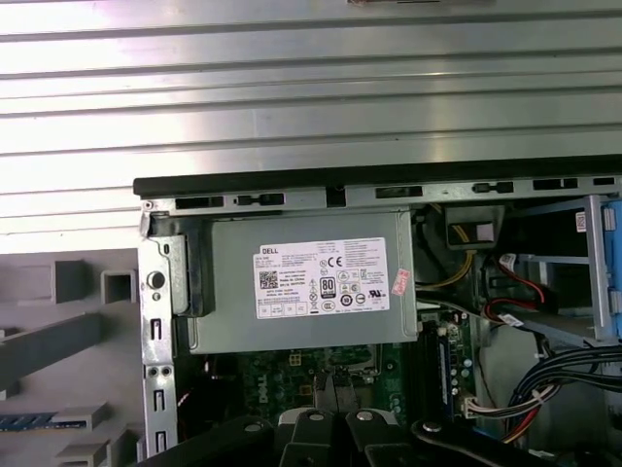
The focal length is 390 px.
Which lies at a shorter distance from the camera: the surface at [333, 170] or the surface at [395, 122]?
a: the surface at [395, 122]
b: the surface at [333, 170]
Answer:
b
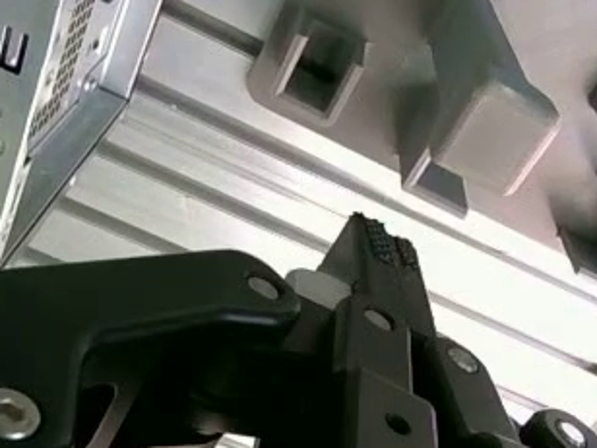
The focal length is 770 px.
Which lies at a shorter distance from the camera: the surface at [235, 233] or the surface at [549, 128]?
a: the surface at [549, 128]
b: the surface at [235, 233]
Answer:
a
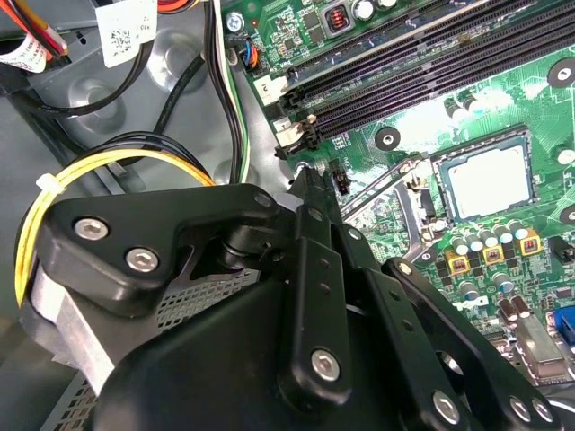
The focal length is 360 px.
Which lies at a shorter distance from the camera: the surface at [15, 146] or the surface at [373, 104]?
a: the surface at [15, 146]
b: the surface at [373, 104]
Answer:
b
